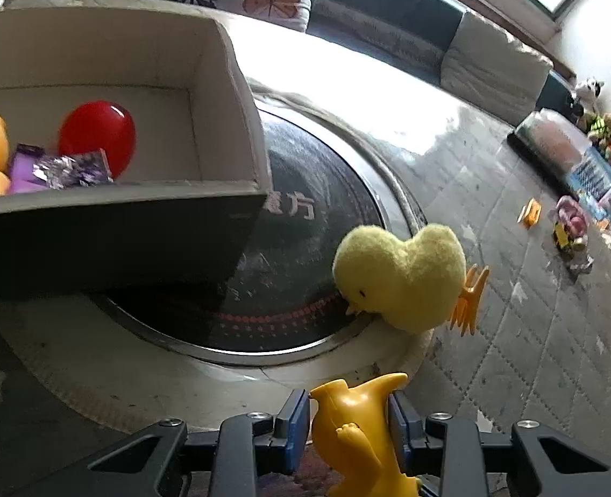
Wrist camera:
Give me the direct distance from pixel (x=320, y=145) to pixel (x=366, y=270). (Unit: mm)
About 154 mm
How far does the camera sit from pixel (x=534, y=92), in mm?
About 1711 mm
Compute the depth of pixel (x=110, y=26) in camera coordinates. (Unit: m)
About 0.229 m
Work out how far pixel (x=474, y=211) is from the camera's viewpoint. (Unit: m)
About 0.368 m
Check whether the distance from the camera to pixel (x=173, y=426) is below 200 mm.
Yes
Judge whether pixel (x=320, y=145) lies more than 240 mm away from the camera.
Yes
